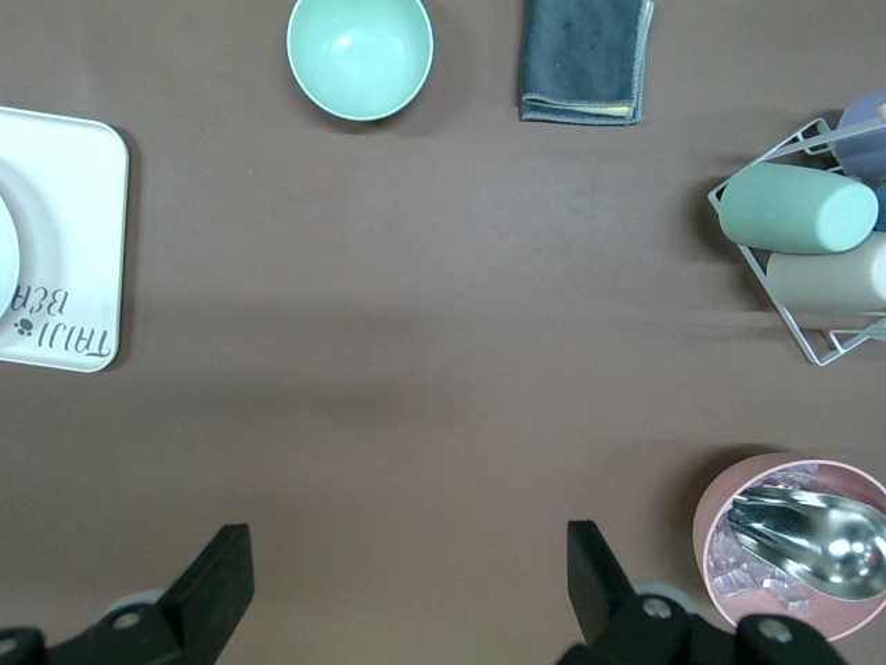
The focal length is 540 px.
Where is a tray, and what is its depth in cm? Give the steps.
Position in the image: (62, 165)
Opposite edges: (64, 117), (64, 369)
Size in the image = 369 - 117 = 252 px
True size ~ 26.7 cm
Depth = focal length * true size / size in the image = 540 * 26.7 / 252 = 57.2 cm
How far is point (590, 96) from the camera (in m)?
0.53
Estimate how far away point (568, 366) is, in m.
0.58
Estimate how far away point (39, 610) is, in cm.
63.5
